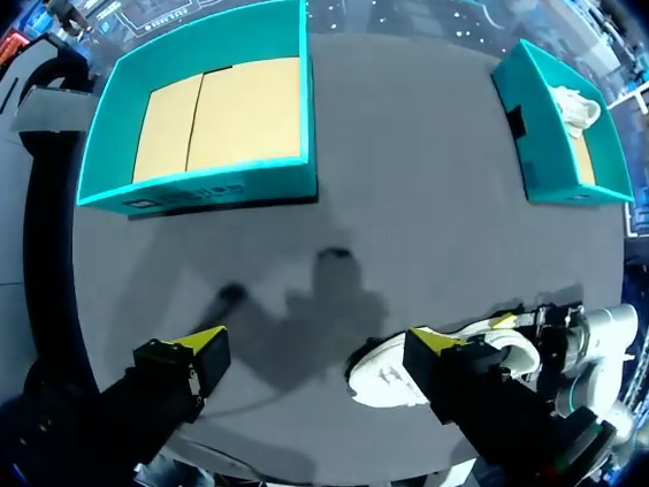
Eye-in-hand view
the sneaker near [376, 385] depth estimate: 28.5 cm
closer to camera (pixel [520, 367] vs pixel [211, 352]): pixel [211, 352]
range to pixel [392, 431]: 33.9 cm
